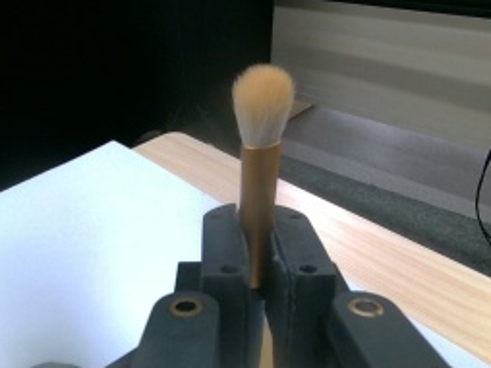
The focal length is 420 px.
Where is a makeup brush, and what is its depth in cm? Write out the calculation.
Position in the image: (259, 122)
Edge pixels: (262, 64), (262, 276)
Size in the image = 276 - 64 = 212 px
True size ~ 4.6 cm
Distance from the camera = focal length * true size / size in the image = 420 * 4.6 / 212 = 9.1 cm
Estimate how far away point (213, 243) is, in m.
0.089
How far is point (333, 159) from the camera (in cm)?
168.4
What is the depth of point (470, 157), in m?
1.594
